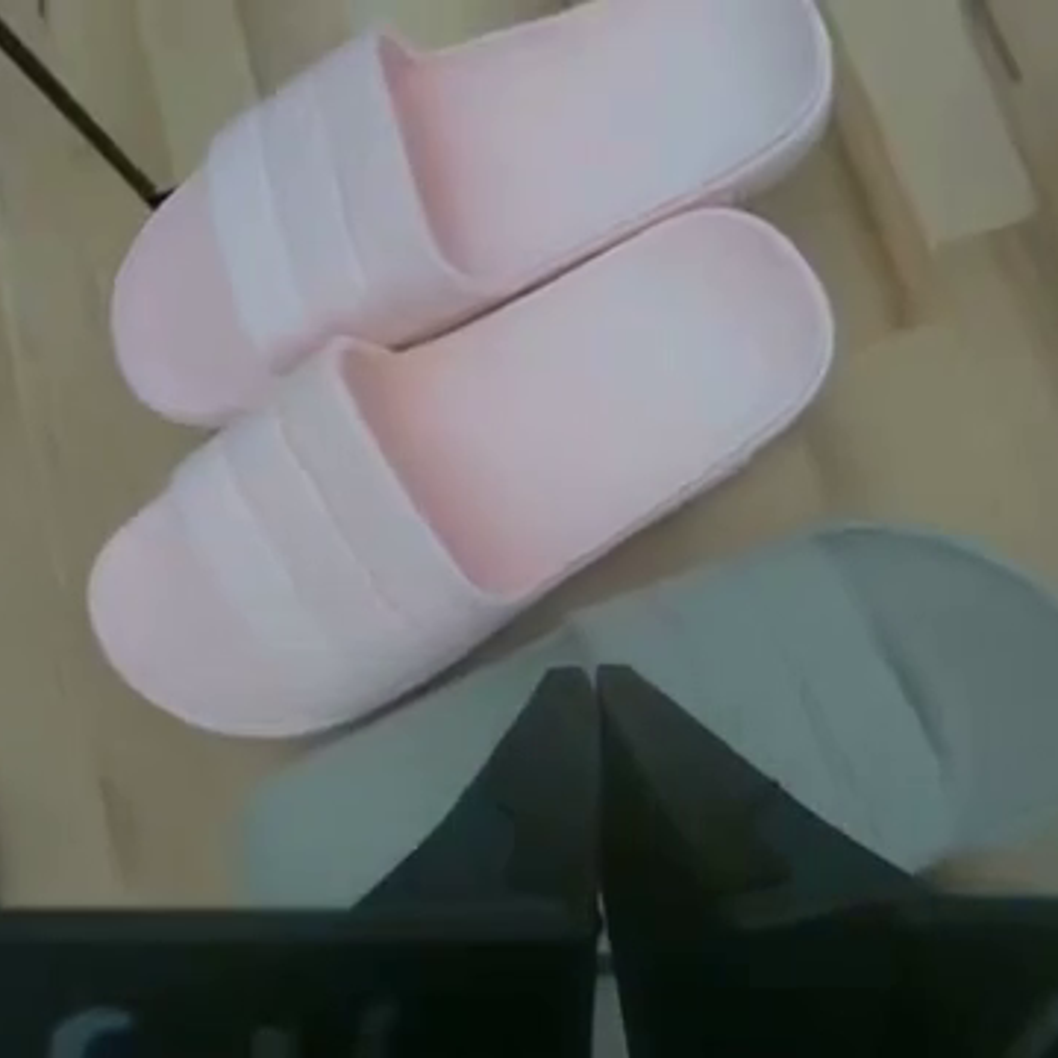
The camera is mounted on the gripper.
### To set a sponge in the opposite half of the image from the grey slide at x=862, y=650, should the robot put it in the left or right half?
left

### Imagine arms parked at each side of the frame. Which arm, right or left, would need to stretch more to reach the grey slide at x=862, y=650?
left

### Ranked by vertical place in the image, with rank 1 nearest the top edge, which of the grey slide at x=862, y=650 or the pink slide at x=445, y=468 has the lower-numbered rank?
the pink slide

